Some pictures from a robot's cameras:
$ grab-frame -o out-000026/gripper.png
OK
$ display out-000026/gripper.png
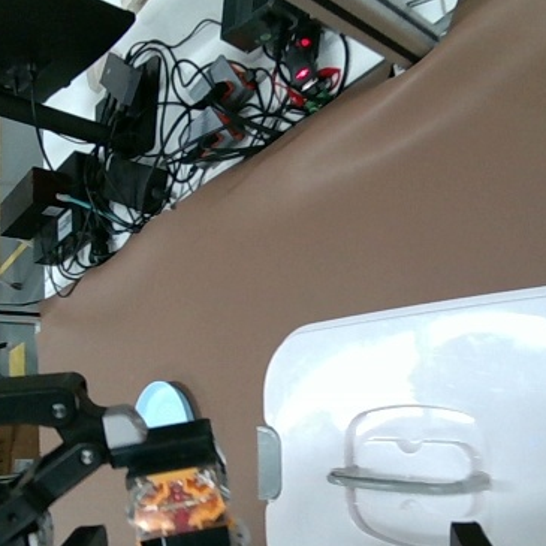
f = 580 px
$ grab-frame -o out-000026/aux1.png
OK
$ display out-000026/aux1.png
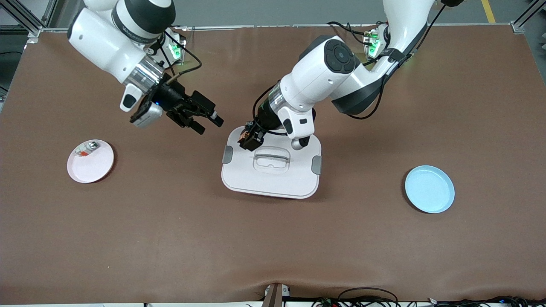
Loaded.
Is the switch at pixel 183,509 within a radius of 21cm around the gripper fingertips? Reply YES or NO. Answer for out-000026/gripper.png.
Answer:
YES
